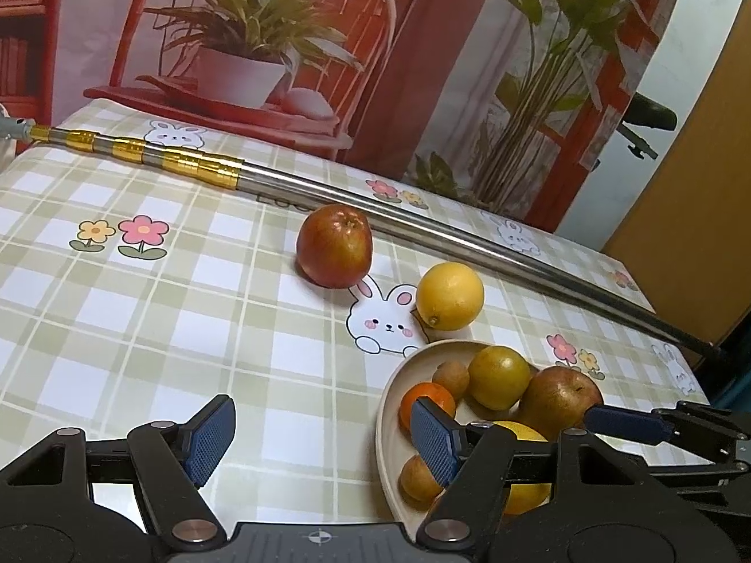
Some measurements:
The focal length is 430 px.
<question>If the gripper drifted off the red apple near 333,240 and ended up over the lemon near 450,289, which way did it drift, left or right?</question>
<answer>right</answer>
<question>In the camera image, is it false that the small tan fruit near 450,375 isn't on the red apple's left?</question>
<answer>no</answer>
